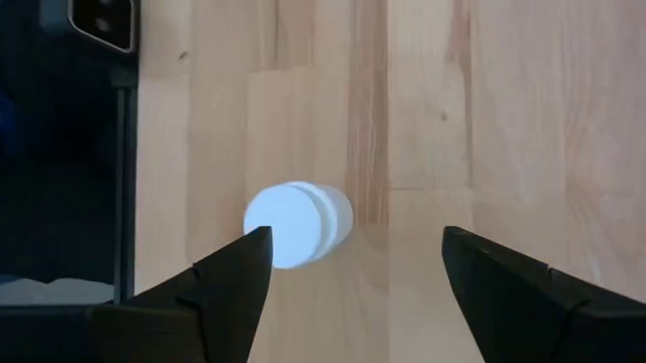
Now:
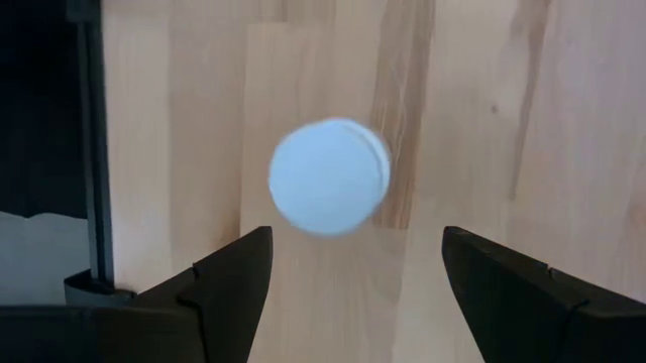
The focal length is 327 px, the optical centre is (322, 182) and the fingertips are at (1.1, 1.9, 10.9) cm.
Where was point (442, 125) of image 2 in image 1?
[406, 133]
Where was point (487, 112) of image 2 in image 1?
[438, 120]
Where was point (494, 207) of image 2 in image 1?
[458, 195]
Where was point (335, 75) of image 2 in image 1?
[317, 105]
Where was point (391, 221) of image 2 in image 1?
[373, 216]
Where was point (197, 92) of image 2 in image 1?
[211, 132]
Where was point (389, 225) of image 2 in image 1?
[372, 220]
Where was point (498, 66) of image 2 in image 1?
[440, 85]
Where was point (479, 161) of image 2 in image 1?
[440, 159]
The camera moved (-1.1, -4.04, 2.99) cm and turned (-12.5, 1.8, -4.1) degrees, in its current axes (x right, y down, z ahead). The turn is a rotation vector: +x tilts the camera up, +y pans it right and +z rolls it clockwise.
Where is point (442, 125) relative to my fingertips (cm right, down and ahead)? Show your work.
Same point in image 1: (406, 133)
Lens distortion: small
Without the rotation = (406, 133) rotated by (12.5, -1.8, 4.1) degrees = (406, 63)
Disparity in y = 63 - 125 = -62 px
Pixels from centre = 63 - 182 = -119 px
Depth = (focal length * move down - pixels from centre * move ahead) / disparity = (327 * (-4.04) - (-119) * 2.99) / (-62) = (-1321.08 - (-355.81)) / (-62) = -965.27 / (-62) = 15.6 cm
Right of the camera = (x - centre x) * depth / focal length = (442 - 322) * 15.6 / 327 = 5.7 cm
Down from the camera = (y - centre y) * depth / focal length = (125 - 182) * 15.6 / 327 = -2.7 cm
Offset = (right, down, depth) - fingertips = (5.7, -2.7, 15.6) - (1.1, 1.9, 10.9) = (4.6, -4.6, 4.7) cm
Is that point where the fingertips would close? no
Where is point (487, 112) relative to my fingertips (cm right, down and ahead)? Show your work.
Same point in image 1: (438, 120)
Lens distortion: small
Without the rotation = (438, 120) rotated by (12.5, -1.8, 4.1) degrees = (441, 52)
Disparity in y = 52 - 112 = -60 px
Pixels from centre = 52 - 182 = -130 px
Depth = (focal length * move down - pixels from centre * move ahead) / disparity = (327 * (-4.04) - (-130) * 2.99) / (-60) = (-1321.08 - (-388.7)) / (-60) = -932.38 / (-60) = 15.5 cm
Right of the camera = (x - centre x) * depth / focal length = (487 - 322) * 15.5 / 327 = 7.8 cm
Down from the camera = (y - centre y) * depth / focal length = (112 - 182) * 15.5 / 327 = -3.3 cm
Offset = (right, down, depth) - fingertips = (7.8, -3.3, 15.5) - (1.1, 1.9, 10.9) = (6.7, -5.2, 4.6) cm
Is that point where the fingertips would close? no
